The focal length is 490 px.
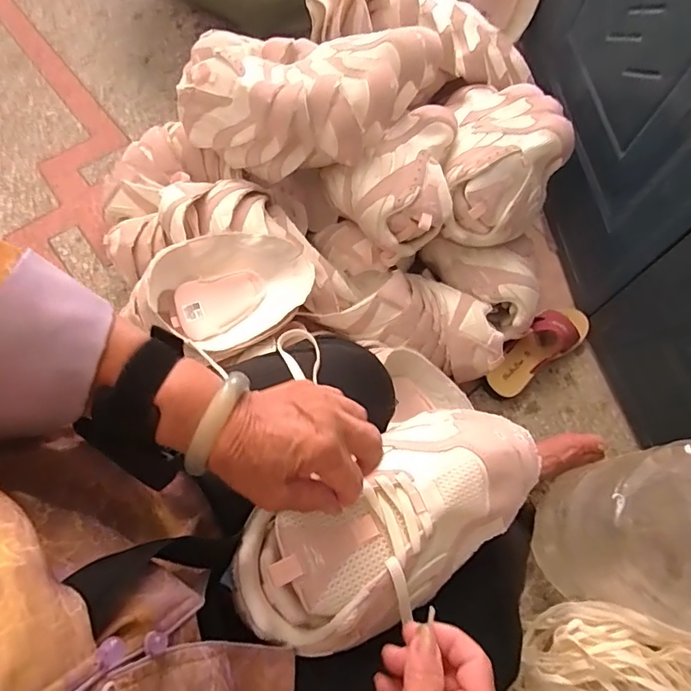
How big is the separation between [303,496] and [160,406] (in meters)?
0.10

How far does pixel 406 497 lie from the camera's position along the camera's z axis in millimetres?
374

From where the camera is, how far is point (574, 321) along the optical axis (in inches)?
33.93

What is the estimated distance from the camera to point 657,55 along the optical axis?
0.66 metres

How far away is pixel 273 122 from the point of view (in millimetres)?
683

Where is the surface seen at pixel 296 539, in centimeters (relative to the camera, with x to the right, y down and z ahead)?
(-3.6, 14.1, 35.5)

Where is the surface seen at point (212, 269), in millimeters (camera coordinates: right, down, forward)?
(-187, -107, 688)

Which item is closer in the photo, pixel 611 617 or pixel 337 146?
pixel 611 617

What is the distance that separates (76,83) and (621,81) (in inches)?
41.61

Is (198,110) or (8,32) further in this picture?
(8,32)

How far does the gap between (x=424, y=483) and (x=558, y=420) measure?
534 mm

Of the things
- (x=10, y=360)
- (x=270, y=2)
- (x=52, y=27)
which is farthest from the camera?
(x=52, y=27)

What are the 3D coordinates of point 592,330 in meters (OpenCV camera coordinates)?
(0.435, -0.026, 0.861)

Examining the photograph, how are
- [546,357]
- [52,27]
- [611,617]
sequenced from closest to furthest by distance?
[611,617] → [546,357] → [52,27]

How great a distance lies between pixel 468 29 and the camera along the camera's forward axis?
814mm

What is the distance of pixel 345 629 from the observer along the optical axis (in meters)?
0.34

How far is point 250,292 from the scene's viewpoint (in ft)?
2.29

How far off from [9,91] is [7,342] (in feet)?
3.68

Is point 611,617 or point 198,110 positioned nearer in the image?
point 611,617

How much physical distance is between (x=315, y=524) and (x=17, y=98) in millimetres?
1178

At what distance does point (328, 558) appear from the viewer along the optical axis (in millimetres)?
349

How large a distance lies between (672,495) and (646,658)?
0.18 meters

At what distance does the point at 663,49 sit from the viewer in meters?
0.65
